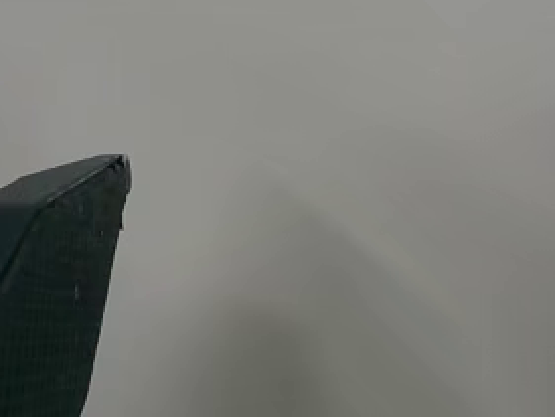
From where the camera stands, is the spot at pixel (97, 218) or the spot at pixel (259, 315) closer?
spot at pixel (97, 218)
From where the camera stands, is the spot at pixel (64, 244) or the spot at pixel (396, 283) closer?
spot at pixel (64, 244)
From where the camera stands, is the spot at pixel (289, 384) or the spot at pixel (399, 246) closer?
spot at pixel (289, 384)
